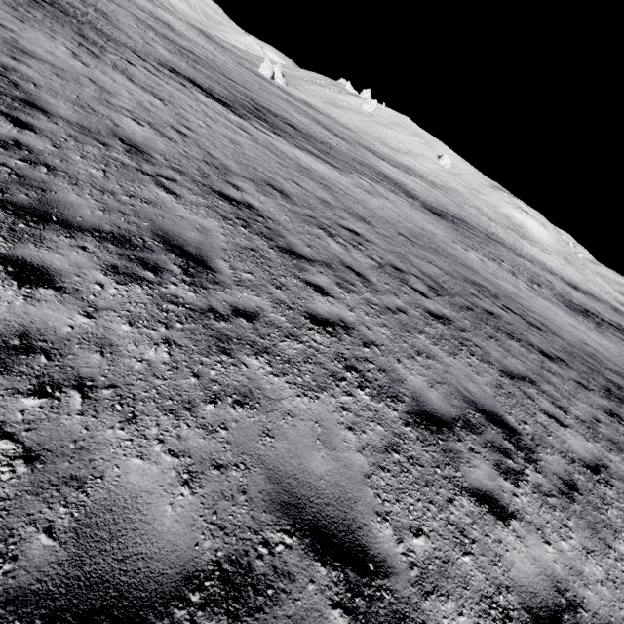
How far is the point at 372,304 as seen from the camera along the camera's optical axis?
6652mm

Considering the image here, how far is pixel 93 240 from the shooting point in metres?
3.98

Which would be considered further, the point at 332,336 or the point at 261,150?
the point at 261,150

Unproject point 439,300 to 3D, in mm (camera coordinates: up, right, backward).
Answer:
(327, 3709, -9094)

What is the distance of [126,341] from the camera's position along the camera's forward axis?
3.10m

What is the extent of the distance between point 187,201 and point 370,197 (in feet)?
43.6

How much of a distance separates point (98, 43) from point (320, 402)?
18.9m

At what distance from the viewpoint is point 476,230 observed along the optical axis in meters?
35.8

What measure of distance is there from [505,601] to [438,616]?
0.92 meters

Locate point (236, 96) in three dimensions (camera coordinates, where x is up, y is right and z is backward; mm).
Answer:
(16418, -5744, -23719)

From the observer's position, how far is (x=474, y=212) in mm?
53750

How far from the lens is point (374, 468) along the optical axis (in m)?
3.40

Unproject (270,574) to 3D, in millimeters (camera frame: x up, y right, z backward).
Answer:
(-1880, -296, -2232)

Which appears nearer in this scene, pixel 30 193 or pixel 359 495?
pixel 359 495

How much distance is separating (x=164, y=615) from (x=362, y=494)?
6.06ft

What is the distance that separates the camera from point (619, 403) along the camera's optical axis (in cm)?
997

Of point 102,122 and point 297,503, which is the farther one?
point 102,122

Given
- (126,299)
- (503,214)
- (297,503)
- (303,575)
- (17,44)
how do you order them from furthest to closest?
(503,214), (17,44), (126,299), (297,503), (303,575)

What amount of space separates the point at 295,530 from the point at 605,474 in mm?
6695

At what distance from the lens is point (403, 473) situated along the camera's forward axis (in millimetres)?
3535

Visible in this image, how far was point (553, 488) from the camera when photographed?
185 inches

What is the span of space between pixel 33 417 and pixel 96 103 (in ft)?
29.2

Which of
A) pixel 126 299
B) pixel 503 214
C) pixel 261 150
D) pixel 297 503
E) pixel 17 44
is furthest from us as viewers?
pixel 503 214
